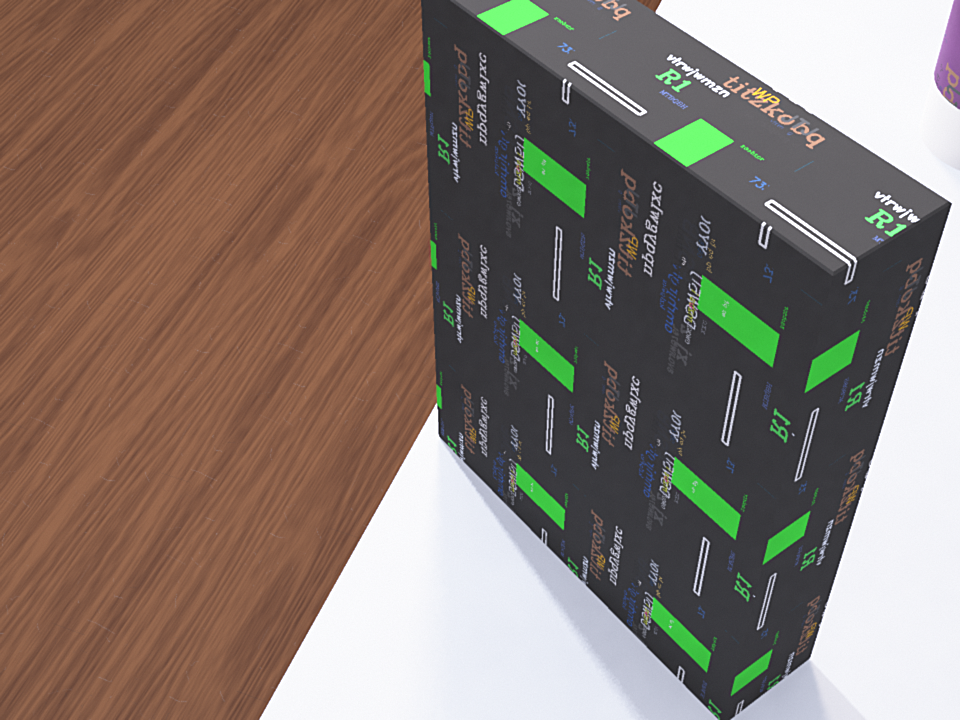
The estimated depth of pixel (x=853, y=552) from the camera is 664mm.
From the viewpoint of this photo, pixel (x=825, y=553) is 553mm away.
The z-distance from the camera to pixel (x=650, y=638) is 621mm.
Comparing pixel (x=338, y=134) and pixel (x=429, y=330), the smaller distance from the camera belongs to pixel (x=429, y=330).
